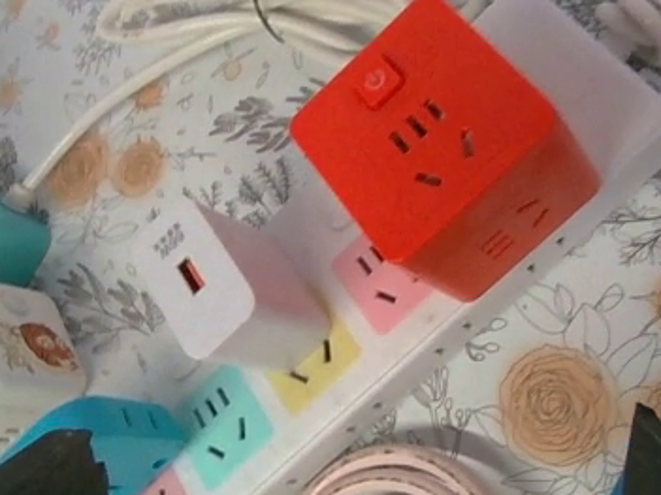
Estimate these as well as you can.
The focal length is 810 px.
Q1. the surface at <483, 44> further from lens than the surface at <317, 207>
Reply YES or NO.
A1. NO

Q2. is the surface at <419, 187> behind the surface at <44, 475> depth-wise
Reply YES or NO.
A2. YES

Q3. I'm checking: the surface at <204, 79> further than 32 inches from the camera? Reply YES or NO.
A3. NO

